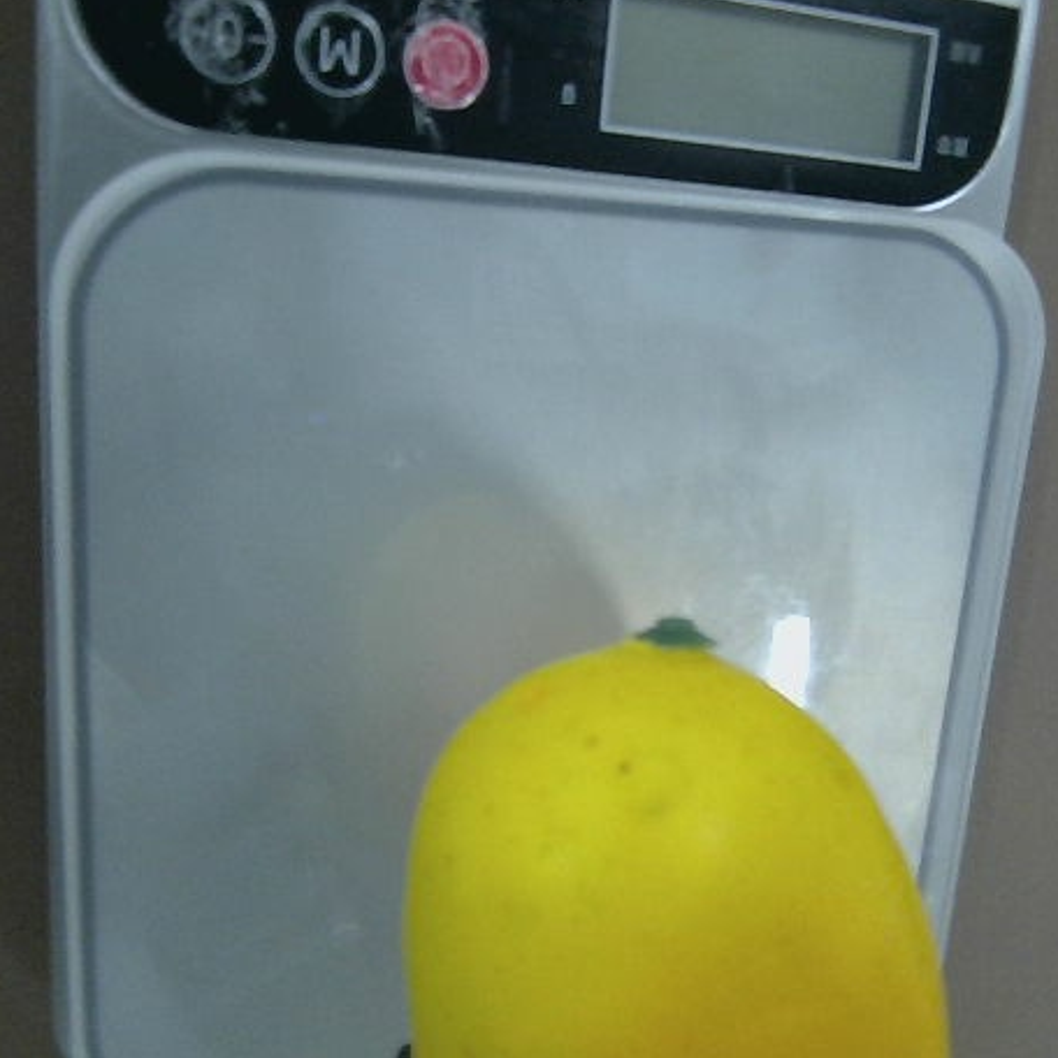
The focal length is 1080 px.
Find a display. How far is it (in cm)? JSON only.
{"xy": [766, 66], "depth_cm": 15.8}
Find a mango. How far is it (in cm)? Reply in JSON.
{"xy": [680, 880], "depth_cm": 11.9}
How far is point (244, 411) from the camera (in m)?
0.15
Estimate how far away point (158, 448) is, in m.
0.15
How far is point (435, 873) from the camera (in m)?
0.13
